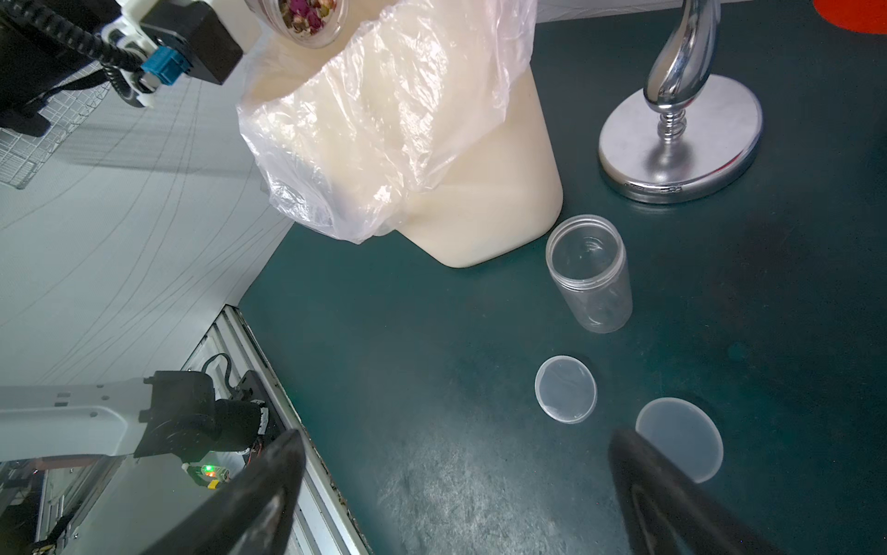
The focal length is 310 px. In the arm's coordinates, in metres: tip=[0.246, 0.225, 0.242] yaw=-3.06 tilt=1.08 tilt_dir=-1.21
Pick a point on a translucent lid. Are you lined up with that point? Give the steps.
Translucent lid: pixel (565, 382)
Going straight down, the gripper lands at: (579, 464)
Error right in the picture ≈ 0.001 m
Error up in the picture ≈ 0.063 m
Picture right, in the arm's axes = (cos(yaw), sin(yaw)) = (cos(-3.06), sin(-3.06)) = (-0.997, -0.082)
Picture up, in the arm's axes = (-sin(yaw), cos(yaw)) = (0.082, -0.997)
Move = error right · picture right + error up · picture up = 0.001 · (-0.997, -0.082) + 0.063 · (0.082, -0.997) = (0.004, -0.063) m
Goal = tip + move = (0.246, 0.225) + (0.004, -0.063) = (0.250, 0.162) m
Distance to move = √(0.004² + (-0.063)²) = 0.063 m
Lined up (within 0.02 m)? 0.063 ≥ 0.02, so no
